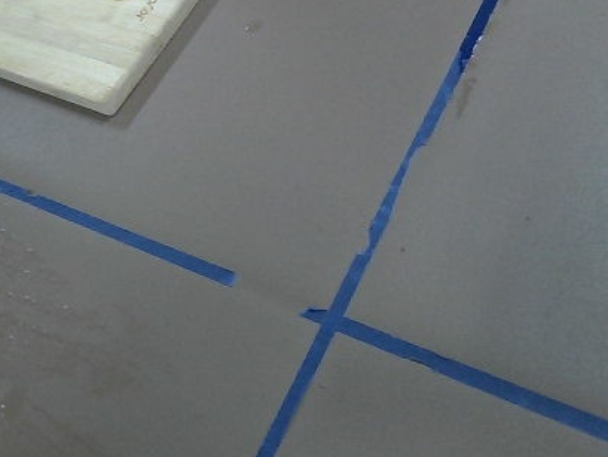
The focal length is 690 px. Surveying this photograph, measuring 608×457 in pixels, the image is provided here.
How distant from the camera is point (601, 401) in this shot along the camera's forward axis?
35.4cm

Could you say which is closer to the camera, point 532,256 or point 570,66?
point 532,256

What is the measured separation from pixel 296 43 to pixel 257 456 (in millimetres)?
303

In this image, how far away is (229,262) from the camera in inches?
17.52

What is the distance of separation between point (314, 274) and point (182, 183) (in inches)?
4.97

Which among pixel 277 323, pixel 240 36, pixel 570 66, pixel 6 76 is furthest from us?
pixel 6 76

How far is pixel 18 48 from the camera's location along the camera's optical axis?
1.900 ft

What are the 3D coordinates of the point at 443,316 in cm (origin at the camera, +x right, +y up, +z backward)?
(7.9, -4.9, -39.4)

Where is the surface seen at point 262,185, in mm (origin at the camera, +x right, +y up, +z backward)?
(-29, 30, -469)

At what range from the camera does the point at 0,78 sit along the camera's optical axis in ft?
1.946

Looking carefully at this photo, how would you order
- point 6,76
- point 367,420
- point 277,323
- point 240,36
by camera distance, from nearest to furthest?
point 367,420 → point 277,323 → point 240,36 → point 6,76

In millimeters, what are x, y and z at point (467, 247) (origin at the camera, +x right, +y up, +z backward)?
(96, -11, -411)

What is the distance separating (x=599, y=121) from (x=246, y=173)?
228 millimetres

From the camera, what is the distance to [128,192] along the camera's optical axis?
0.494 metres

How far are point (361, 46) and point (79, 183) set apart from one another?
0.235m

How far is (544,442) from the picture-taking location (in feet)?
1.153

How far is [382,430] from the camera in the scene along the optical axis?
372mm

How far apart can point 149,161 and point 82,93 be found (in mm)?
89

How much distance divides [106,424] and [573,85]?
1.181ft

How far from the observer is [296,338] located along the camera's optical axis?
409 mm

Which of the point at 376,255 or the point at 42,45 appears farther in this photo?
the point at 42,45

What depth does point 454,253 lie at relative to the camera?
411mm

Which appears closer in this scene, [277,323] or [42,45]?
[277,323]
